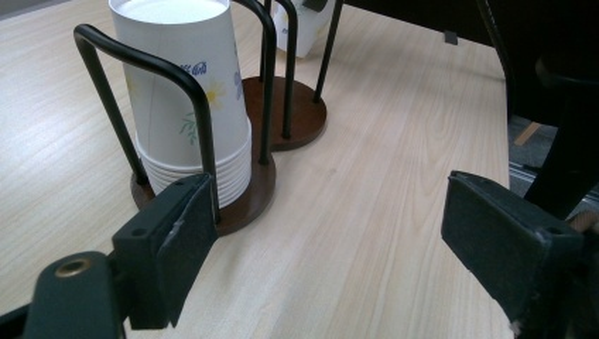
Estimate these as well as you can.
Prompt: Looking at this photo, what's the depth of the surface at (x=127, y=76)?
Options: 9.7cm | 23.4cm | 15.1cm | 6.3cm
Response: 15.1cm

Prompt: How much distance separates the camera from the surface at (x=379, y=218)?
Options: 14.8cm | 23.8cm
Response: 23.8cm

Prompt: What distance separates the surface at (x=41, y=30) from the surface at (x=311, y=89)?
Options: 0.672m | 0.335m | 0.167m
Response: 0.335m

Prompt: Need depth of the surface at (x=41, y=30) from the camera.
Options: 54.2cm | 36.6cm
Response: 36.6cm

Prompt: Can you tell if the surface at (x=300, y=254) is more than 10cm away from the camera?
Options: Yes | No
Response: Yes

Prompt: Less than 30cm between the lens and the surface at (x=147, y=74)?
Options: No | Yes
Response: Yes

